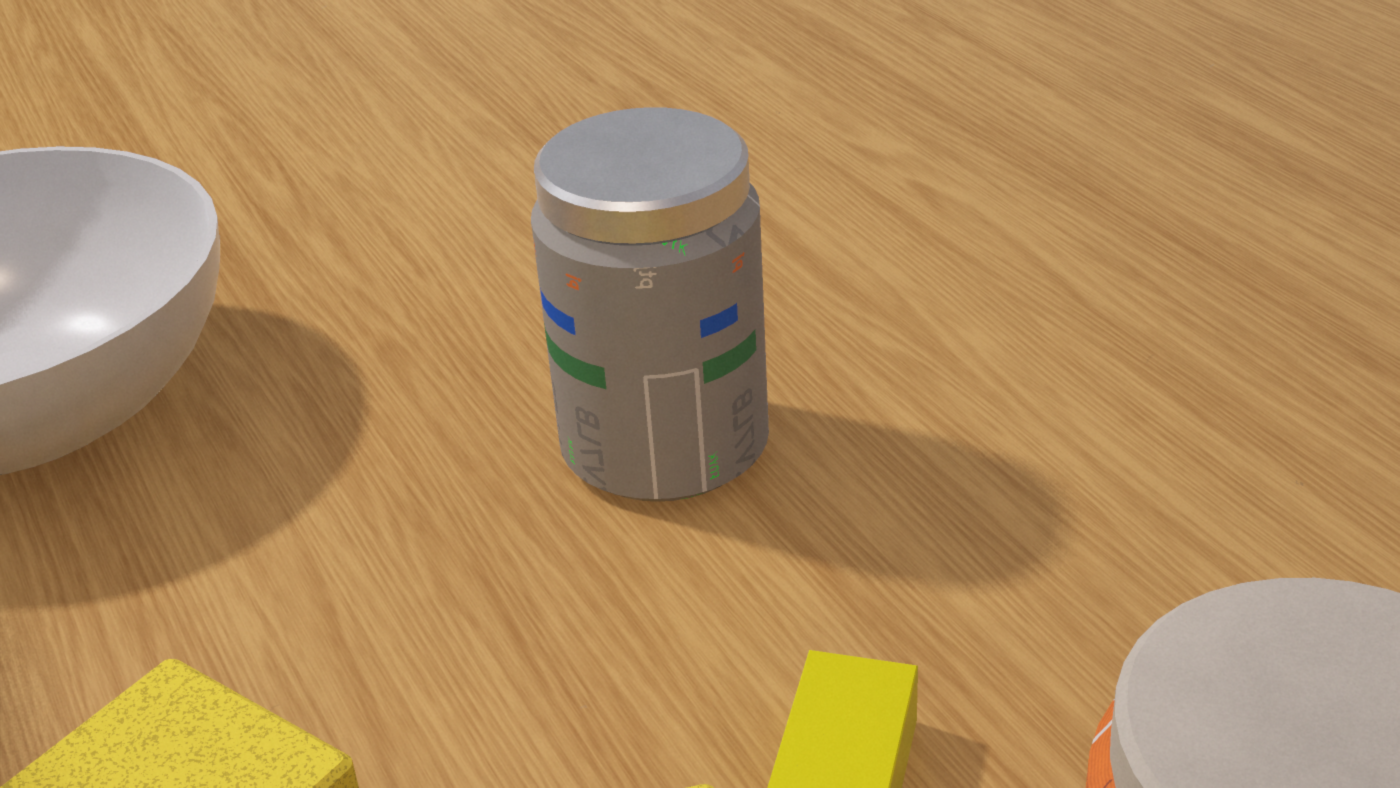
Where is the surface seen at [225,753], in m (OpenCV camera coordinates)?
(-0.123, 0.094, 0.449)

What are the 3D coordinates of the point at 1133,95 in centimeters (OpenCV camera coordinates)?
(20.4, -14.1, 81.2)

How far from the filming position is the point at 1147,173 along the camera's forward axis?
0.750m

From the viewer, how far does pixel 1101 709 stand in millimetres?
495

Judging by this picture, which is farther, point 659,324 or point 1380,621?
point 659,324

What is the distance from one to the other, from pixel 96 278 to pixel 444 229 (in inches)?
5.67

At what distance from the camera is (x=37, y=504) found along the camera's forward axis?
0.601 metres

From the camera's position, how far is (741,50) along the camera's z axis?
877 millimetres

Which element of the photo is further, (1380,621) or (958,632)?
(958,632)

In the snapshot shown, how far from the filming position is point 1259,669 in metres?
0.314

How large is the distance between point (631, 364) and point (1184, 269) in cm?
25.9

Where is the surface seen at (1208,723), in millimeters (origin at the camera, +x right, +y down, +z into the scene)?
(90, 58, 304)

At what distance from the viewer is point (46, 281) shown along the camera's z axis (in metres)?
0.692

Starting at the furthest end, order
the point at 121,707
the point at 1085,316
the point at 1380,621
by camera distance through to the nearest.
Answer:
1. the point at 1085,316
2. the point at 121,707
3. the point at 1380,621

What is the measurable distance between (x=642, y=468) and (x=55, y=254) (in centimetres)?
28.3

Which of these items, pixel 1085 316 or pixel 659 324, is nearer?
pixel 659 324

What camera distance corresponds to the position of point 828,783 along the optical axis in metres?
0.448

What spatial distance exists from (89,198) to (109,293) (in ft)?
0.129

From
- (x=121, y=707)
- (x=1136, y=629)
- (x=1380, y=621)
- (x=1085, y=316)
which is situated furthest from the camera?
(x=1085, y=316)

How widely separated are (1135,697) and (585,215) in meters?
0.263

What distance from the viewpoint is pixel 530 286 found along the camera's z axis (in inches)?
27.62

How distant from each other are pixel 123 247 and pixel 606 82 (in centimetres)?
26.7

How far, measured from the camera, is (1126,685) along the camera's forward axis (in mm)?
313
